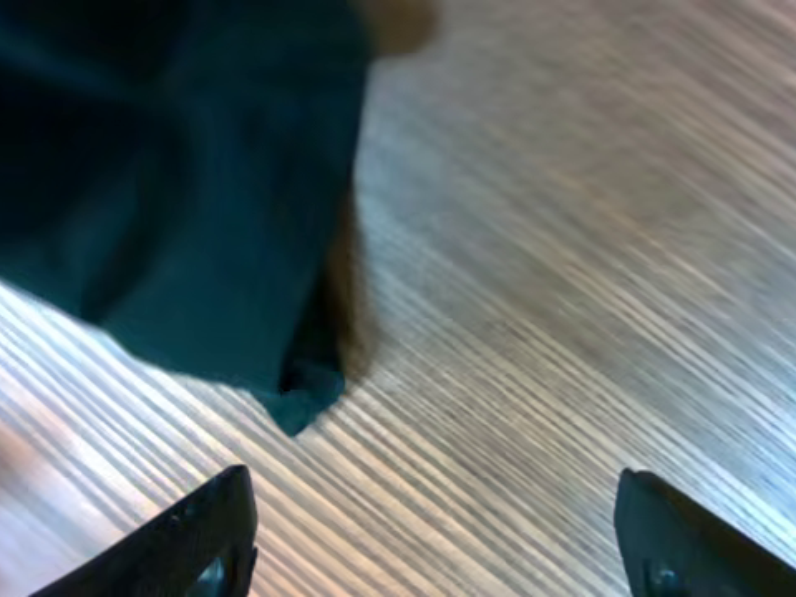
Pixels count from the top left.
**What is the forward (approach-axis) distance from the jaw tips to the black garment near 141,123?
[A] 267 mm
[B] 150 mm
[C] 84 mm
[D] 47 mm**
[C] 84 mm

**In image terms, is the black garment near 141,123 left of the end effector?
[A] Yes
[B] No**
[A] Yes

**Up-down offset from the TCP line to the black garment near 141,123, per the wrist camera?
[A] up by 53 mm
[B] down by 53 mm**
[A] up by 53 mm

